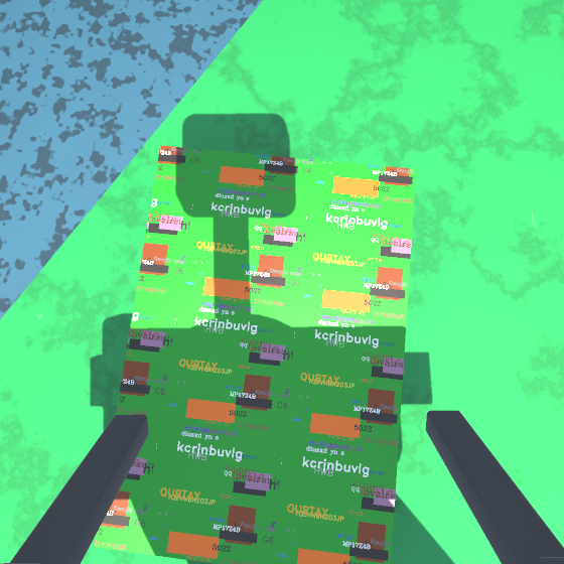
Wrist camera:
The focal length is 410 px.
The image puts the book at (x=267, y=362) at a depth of 0.192 meters.
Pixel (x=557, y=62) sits 0.238 meters from the camera.
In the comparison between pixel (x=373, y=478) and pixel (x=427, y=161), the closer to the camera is pixel (x=373, y=478).
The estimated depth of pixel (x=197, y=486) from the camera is 0.184 meters.
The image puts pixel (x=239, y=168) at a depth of 0.207 meters.
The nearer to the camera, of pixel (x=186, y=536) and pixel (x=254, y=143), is pixel (x=186, y=536).
